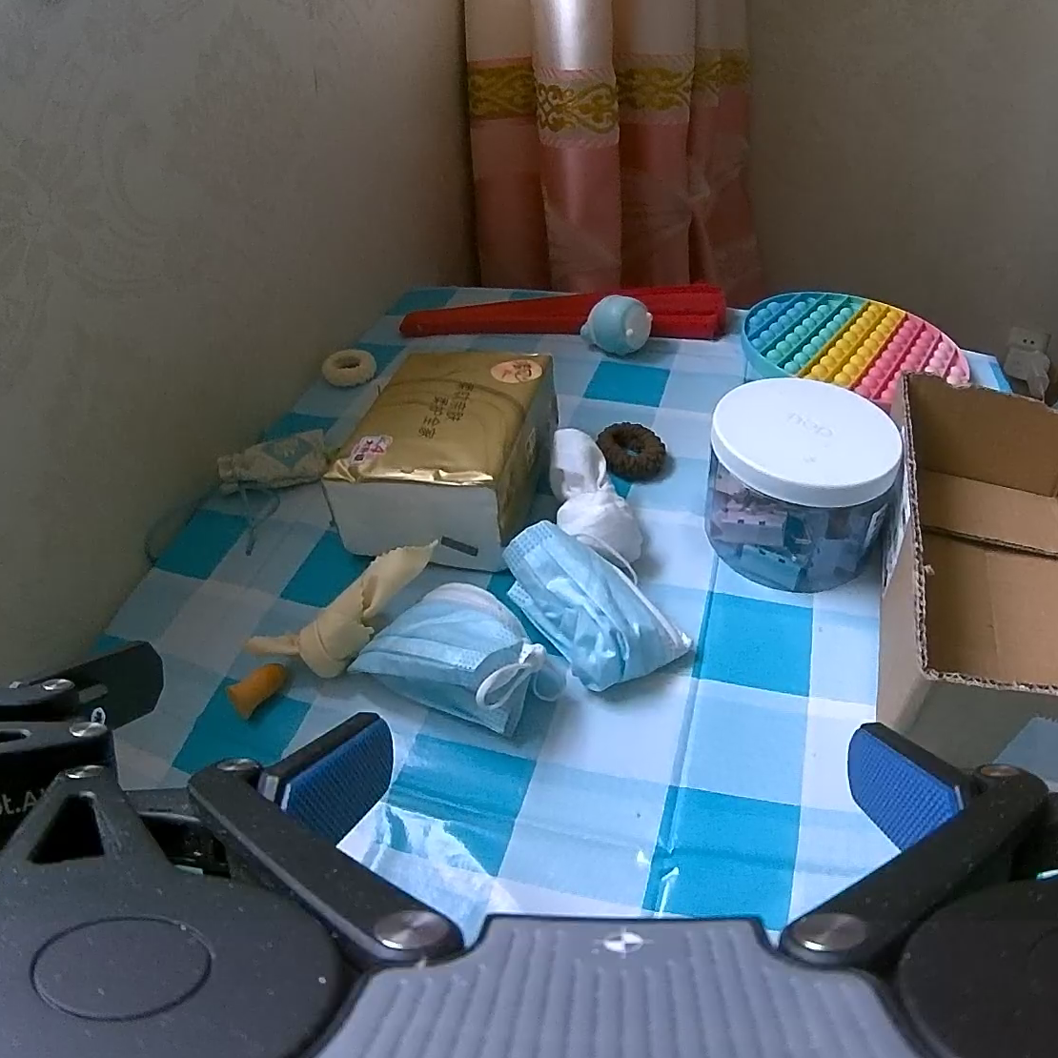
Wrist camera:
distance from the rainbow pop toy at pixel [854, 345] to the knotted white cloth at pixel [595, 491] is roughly 30cm
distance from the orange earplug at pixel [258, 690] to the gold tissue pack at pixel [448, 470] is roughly 14cm
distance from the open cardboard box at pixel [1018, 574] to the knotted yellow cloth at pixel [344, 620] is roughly 35cm
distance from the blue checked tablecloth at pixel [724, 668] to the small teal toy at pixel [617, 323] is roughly 29cm
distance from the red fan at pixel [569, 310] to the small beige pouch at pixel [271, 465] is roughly 28cm
